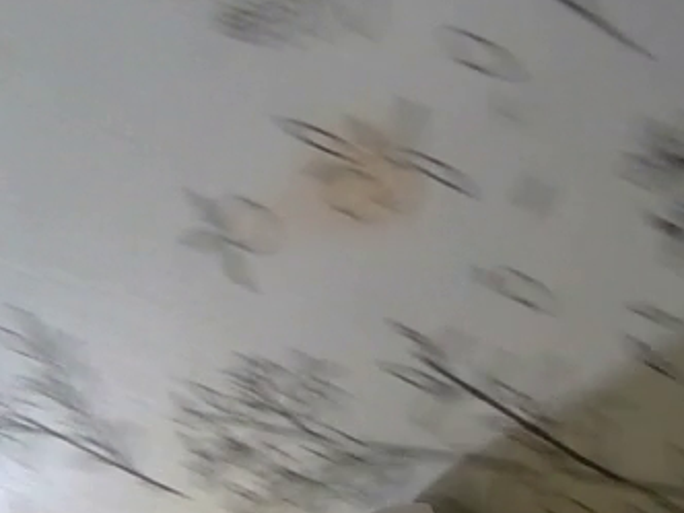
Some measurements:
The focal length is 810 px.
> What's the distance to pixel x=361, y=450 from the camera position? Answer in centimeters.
9.1 centimeters.
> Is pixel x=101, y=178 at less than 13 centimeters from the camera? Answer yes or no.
Yes.
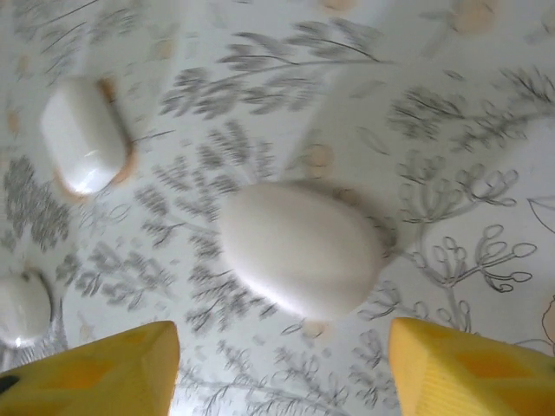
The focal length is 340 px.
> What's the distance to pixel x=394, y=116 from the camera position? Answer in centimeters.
11.9 centimeters.
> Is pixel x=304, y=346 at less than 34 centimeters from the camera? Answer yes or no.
Yes.
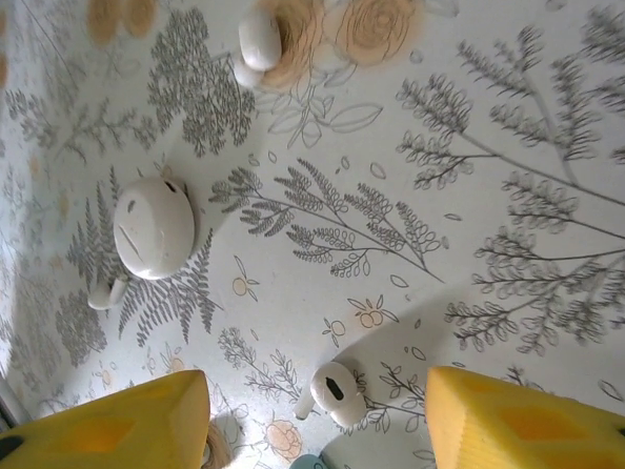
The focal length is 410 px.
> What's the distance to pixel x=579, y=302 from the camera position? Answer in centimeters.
10.4 centimeters.
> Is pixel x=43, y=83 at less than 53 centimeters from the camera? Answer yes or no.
Yes.
